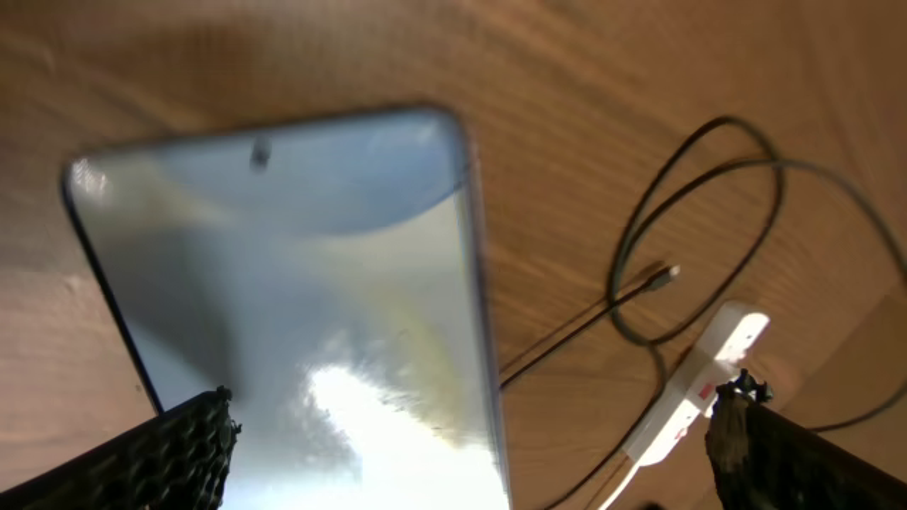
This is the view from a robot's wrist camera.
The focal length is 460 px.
Question: Is more or less of the phone found on the photo's right half than on its left half?
Answer: less

Question: A vertical line sweeps across the photo from left to right. Which does it reach last, the phone or the white plastic power strip?
Answer: the white plastic power strip

Question: A gripper heading camera-left to come level with the white plastic power strip halts here. Which error is this, stopped short or overshot?
Answer: overshot

Question: Treating the image as a 2D array with row 0 at the bottom, is the white plastic power strip in a lower-numbered row than the phone?
Answer: yes

Question: Sorting objects by depth in ascending order, with depth measured from the camera, which comes last, the white plastic power strip or the phone?
Answer: the white plastic power strip

